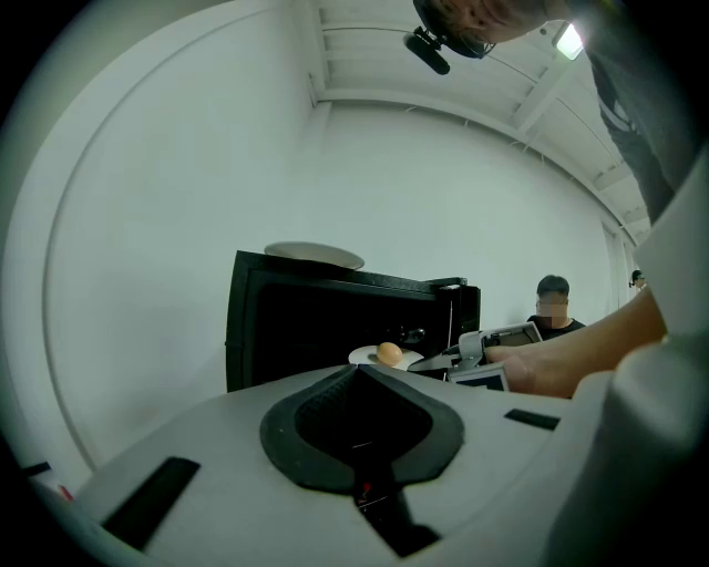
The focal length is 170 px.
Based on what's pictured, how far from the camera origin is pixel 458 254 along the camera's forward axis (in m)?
1.010

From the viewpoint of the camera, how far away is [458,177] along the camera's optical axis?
1.069 metres

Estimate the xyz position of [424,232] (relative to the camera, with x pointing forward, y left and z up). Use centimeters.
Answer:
(102.8, -45.3, 33.9)

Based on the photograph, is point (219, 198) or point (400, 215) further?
point (400, 215)

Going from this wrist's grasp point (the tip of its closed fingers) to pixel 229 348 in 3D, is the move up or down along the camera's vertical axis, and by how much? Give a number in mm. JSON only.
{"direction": "down", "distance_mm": 26}

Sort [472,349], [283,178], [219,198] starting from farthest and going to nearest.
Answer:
[283,178] → [219,198] → [472,349]

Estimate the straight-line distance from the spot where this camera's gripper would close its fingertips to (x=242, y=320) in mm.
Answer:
159

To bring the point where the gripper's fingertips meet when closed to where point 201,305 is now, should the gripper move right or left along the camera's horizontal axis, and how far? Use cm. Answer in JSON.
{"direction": "left", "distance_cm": 53.3}

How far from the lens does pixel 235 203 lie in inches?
22.43

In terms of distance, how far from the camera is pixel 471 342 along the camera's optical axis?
17.7 centimetres

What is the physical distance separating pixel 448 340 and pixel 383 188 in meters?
1.082

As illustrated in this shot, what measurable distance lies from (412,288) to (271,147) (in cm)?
105.7

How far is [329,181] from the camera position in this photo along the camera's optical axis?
1062 millimetres

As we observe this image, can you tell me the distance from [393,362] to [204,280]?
63.6 cm

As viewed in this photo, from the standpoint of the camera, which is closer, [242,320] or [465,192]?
[242,320]

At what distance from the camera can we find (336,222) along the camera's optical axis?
1032 millimetres

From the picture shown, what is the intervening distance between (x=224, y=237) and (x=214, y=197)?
156mm

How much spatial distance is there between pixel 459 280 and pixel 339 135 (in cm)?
151.0

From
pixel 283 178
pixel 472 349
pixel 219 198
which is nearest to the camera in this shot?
pixel 472 349

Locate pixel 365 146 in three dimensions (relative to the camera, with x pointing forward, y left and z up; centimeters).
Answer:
(110.1, -7.2, 108.0)

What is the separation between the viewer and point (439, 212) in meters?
1.041

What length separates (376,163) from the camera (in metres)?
1.083

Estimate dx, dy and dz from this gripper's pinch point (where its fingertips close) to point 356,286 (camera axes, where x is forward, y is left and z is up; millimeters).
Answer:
(126, 7, 49)

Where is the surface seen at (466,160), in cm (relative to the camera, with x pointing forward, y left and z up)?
(108.9, -95.8, 106.7)

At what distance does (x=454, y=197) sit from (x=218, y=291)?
4.946ft

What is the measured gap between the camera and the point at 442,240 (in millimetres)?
1021

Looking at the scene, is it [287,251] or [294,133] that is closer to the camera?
[287,251]
